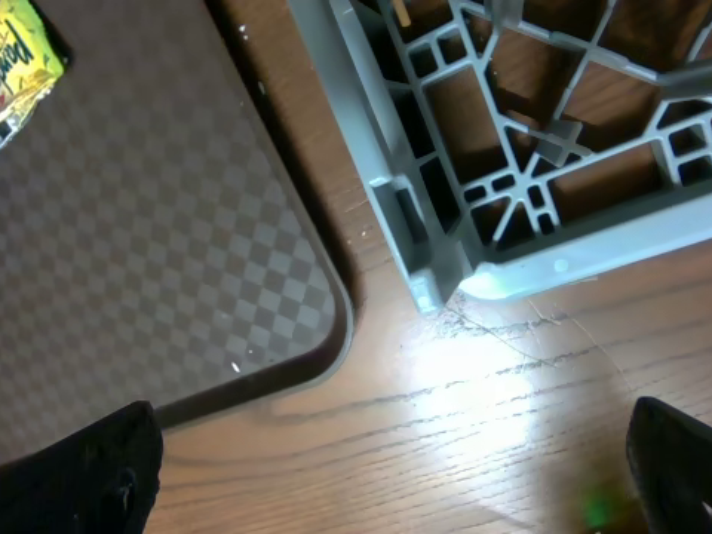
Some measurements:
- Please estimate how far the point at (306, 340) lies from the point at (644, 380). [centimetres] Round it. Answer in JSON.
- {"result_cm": 18}
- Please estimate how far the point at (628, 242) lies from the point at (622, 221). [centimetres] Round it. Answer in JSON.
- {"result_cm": 1}
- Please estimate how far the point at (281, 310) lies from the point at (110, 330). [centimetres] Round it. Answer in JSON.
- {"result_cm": 12}
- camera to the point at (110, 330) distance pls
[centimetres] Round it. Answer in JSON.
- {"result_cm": 32}
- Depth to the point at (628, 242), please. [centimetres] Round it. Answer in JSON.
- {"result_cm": 20}
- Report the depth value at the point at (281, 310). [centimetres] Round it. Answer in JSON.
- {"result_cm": 28}
